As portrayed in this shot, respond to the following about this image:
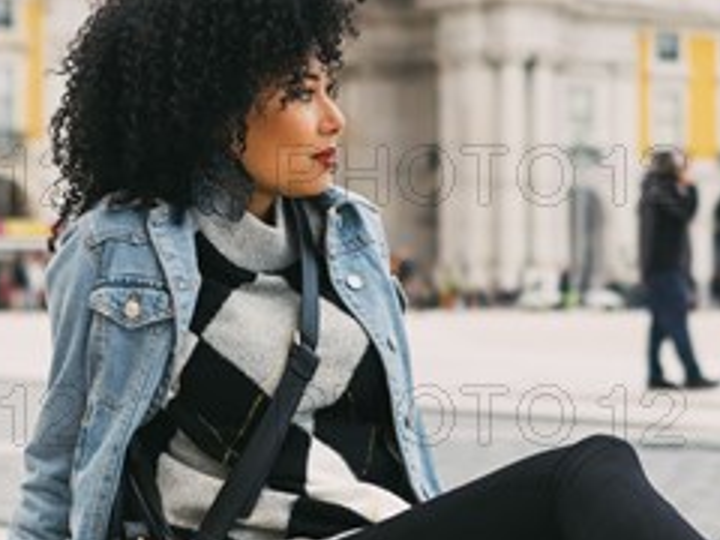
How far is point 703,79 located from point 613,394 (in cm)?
5386

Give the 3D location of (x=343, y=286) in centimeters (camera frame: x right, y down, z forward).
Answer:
(-2, 2, 350)

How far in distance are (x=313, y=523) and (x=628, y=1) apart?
64943 mm

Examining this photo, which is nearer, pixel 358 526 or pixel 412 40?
pixel 358 526

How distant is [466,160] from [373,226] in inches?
2355

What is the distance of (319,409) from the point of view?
11.3ft

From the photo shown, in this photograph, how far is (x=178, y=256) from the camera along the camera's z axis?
3.43 m

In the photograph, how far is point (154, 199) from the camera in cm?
352

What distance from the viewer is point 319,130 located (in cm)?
351

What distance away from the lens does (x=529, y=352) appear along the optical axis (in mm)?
25056

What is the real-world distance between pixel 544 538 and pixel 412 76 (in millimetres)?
63303

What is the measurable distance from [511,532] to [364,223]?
1.86ft

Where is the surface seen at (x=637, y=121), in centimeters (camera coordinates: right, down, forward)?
(655, -351, 6794)

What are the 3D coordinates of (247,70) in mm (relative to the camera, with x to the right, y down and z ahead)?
(-135, -241, 3497)

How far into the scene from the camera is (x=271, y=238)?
3.53m

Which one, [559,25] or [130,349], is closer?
[130,349]

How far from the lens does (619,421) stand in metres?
14.2

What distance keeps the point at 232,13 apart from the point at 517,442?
935cm

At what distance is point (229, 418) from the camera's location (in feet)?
11.2

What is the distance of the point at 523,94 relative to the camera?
62892 millimetres

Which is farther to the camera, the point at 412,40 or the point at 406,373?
the point at 412,40
